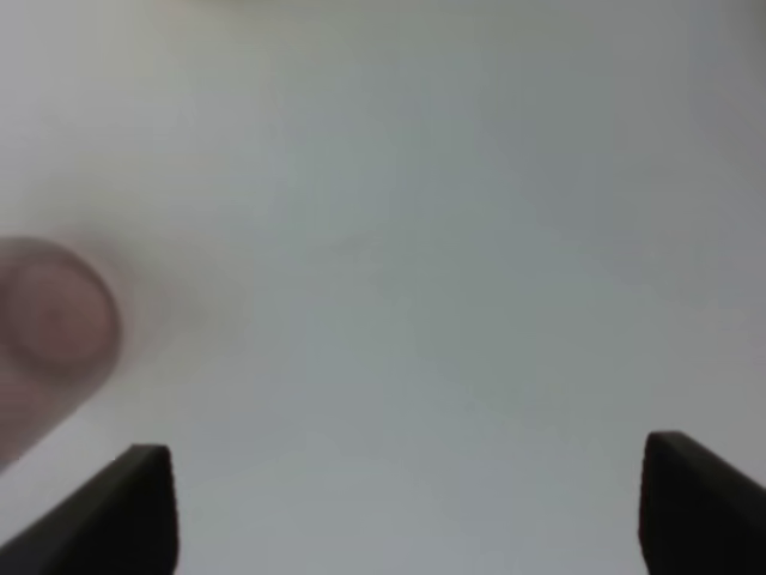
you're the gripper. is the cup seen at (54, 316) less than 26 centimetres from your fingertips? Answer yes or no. Yes
